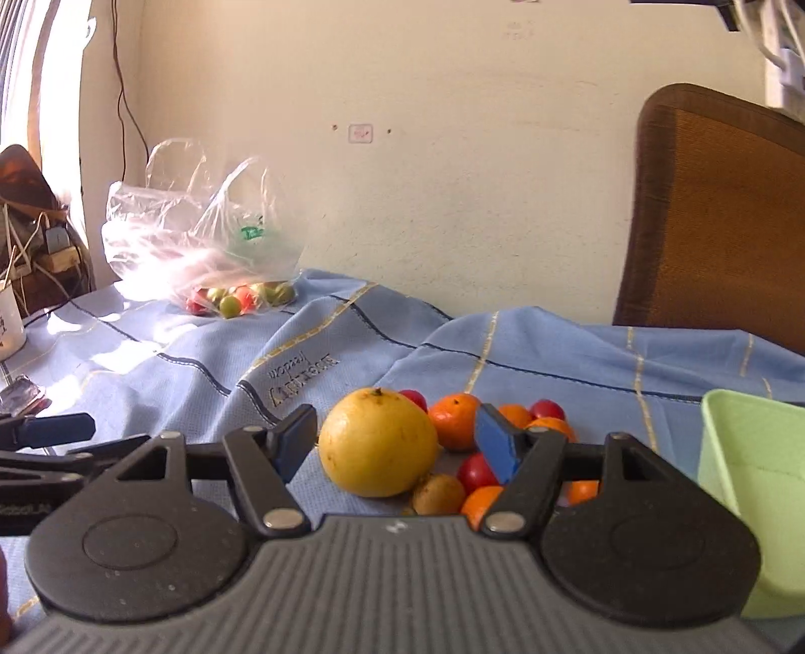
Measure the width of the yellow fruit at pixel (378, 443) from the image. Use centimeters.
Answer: That'd be about 5.6 cm.
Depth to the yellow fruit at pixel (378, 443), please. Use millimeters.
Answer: Maybe 169 mm.
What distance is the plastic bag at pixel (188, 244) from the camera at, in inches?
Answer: Depth: 14.1 in.
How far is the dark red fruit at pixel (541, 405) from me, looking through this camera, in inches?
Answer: 9.2 in.
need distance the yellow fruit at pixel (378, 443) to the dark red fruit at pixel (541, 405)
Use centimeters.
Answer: The distance is about 12.3 cm.
